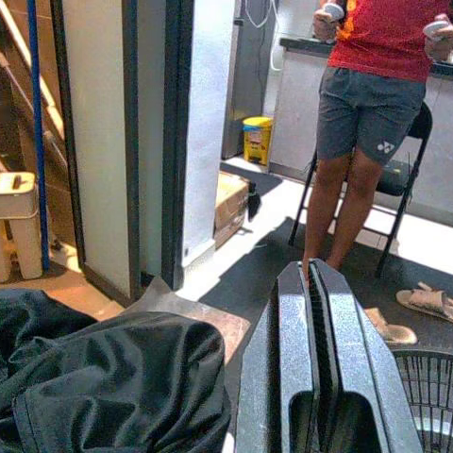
Q1. The cloth @ <368, 110> — how wide is it in reality in millimeters?
A1. approx. 300mm

Q2. What's the depth to the cloth @ <368, 110> in millimeters?
A2. approx. 1215mm

Q3. How far is it from the red shirt @ <381, 37> over to the cloth @ <368, 110> in millimeters?
A3. approx. 215mm

